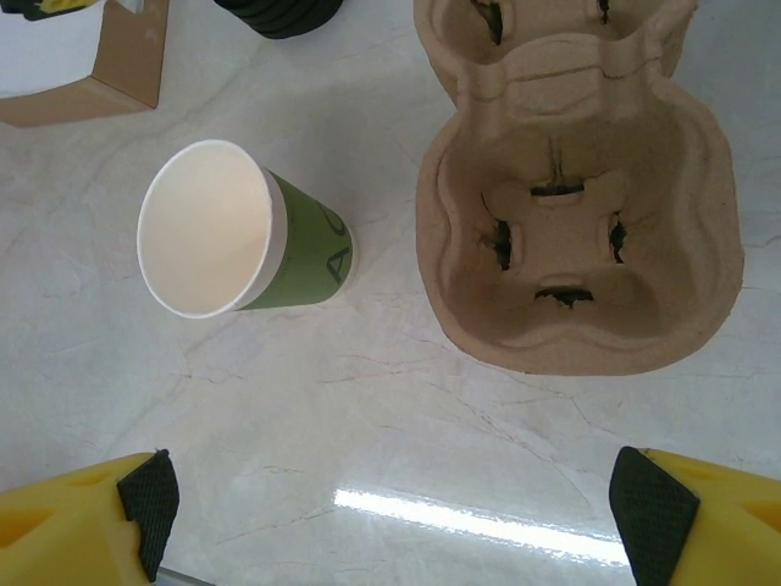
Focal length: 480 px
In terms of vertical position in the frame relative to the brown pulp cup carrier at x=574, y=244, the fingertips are further down.
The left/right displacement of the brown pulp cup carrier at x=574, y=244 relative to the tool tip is 79 millimeters to the right.
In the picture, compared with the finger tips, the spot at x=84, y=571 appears lower.
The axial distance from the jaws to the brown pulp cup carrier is 127 millimeters.
